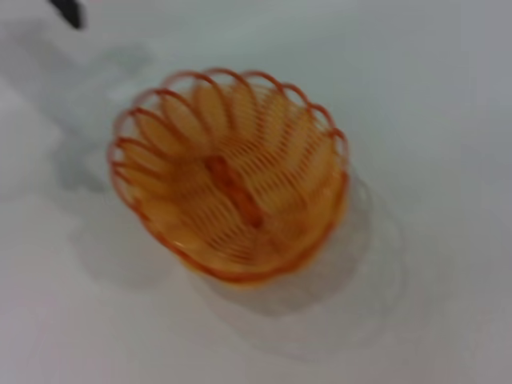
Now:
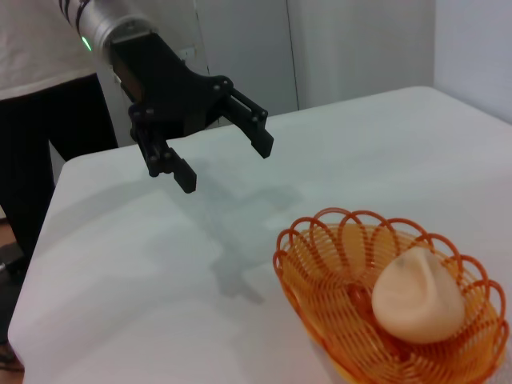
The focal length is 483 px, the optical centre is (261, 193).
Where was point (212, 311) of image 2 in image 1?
[51, 210]
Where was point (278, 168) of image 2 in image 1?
[125, 20]
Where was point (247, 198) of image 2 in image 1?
[88, 63]
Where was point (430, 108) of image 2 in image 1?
out of view
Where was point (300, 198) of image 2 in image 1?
[150, 58]
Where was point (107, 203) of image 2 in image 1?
out of view
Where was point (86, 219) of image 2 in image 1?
out of view
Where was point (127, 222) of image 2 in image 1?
out of view
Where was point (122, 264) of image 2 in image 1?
out of view
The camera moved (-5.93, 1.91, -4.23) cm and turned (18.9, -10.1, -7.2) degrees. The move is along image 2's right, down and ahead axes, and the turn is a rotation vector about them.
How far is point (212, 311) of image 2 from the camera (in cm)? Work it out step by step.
Same point in image 1: (51, 210)
Lens distortion: small
With the camera's turn undone = (51, 210) rotated by (-18.9, 10.1, 7.2) degrees = (127, 349)
Parallax in x = 127 − 212 = -85 px
Pixels from centre = 127 − 261 = -134 px
Depth = (focal length × move right − pixels from centre × move ahead) / parallax = (483 × (-5.93) − (-134) × (-4.23)) / (-85) = (-2864.19 − 566.82) / (-85) = -3431.01 / (-85) = 40.4 cm
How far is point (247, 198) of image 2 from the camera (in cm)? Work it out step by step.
Same point in image 1: (88, 63)
Lens distortion: small
With the camera's turn undone = (88, 63) rotated by (-18.9, 10.1, 7.2) degrees = (191, 214)
Parallax in x = 191 − 247 = -56 px
Pixels from centre = 191 − 261 = -70 px
Depth = (focal length × move right − pixels from centre × move ahead) / parallax = (483 × (-5.93) − (-70) × (-4.23)) / (-56) = (-2864.19 − 296.1) / (-56) = -3160.29 / (-56) = 56.4 cm
